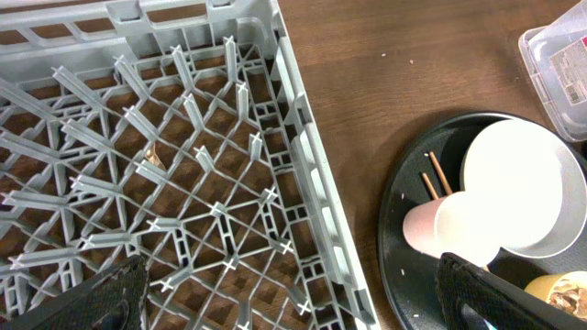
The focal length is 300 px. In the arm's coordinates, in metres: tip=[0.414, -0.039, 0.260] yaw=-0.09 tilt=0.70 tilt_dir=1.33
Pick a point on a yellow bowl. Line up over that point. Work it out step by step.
Yellow bowl: at (541, 287)
Spot straight below the gripper: (263, 246)
Error right in the image ≈ 0.338 m
Error up in the image ≈ -0.045 m
Image right, in the arm's axes = (cos(yaw), sin(yaw)) = (cos(-0.09), sin(-0.09)) = (0.996, -0.090)
Image up, in the arm's axes = (-sin(yaw), cos(yaw)) = (0.090, 0.996)
Move = error right × image right + error up × image up = 0.338 × (0.996, -0.090) + (-0.045) × (0.090, 0.996) = (0.333, -0.075) m
New position = tip + move = (0.414, -0.039) + (0.333, -0.075) = (0.747, -0.114) m
Distance to move = √(0.333² + (-0.075)²) = 0.341 m
Lined up already (within 0.02 m)? 0.341 ≥ 0.02, so no
